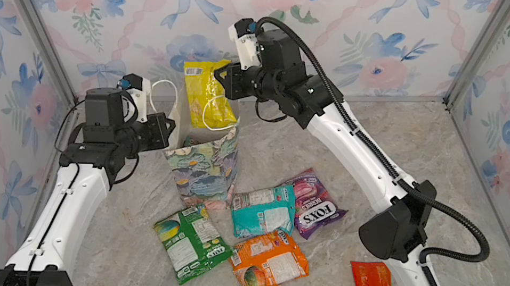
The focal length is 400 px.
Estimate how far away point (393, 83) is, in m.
1.232
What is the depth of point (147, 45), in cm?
112.4
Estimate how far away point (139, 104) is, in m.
0.747
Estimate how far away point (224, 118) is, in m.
0.842
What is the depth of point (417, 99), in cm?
126.8
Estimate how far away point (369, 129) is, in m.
1.166
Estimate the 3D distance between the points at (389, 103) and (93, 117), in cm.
92.4
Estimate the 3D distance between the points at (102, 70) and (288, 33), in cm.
74.9
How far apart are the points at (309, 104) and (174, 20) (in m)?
0.585
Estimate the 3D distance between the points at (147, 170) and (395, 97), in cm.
80.1
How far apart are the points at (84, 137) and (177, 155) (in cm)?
19.9
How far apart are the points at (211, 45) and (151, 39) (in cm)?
16.7
